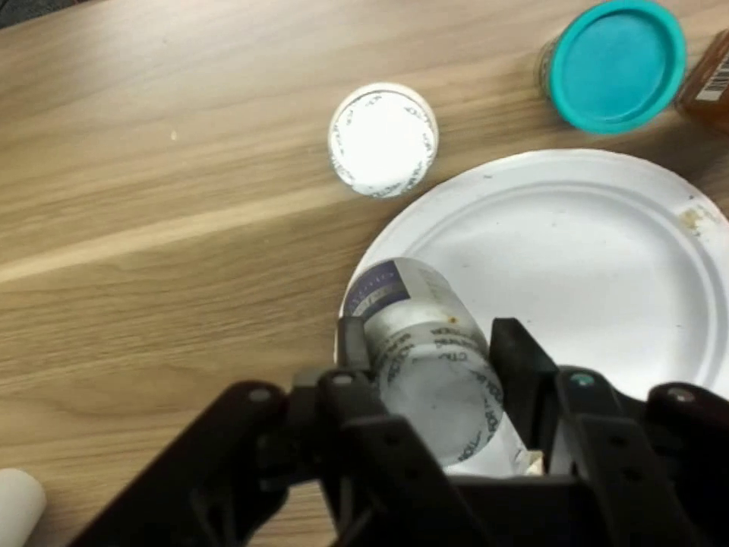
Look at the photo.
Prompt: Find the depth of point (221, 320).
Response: roughly 33.3cm

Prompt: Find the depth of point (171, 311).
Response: roughly 33.2cm

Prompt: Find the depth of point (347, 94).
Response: roughly 28.7cm

